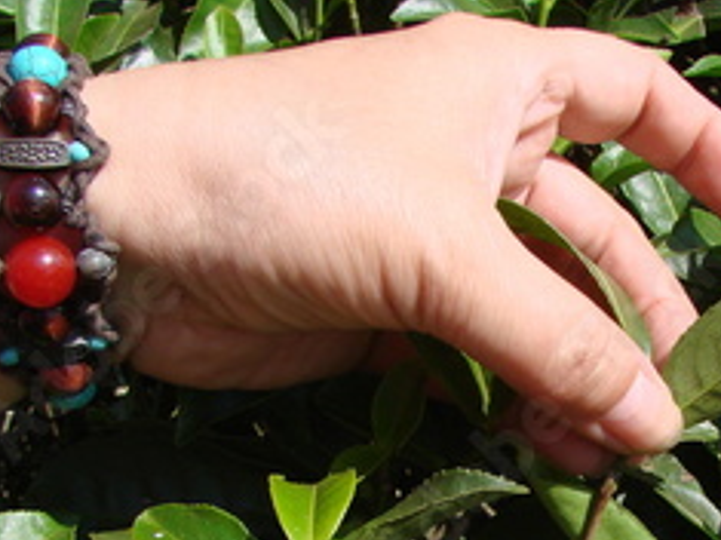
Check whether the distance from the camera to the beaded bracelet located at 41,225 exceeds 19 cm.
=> Yes
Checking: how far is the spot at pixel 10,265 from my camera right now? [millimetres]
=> 473 mm
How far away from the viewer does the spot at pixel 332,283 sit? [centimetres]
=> 46.9 cm
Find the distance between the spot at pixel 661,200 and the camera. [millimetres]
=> 549 mm
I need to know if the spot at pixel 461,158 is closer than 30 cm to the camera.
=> No
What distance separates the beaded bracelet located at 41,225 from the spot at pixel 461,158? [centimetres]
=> 8.7 cm
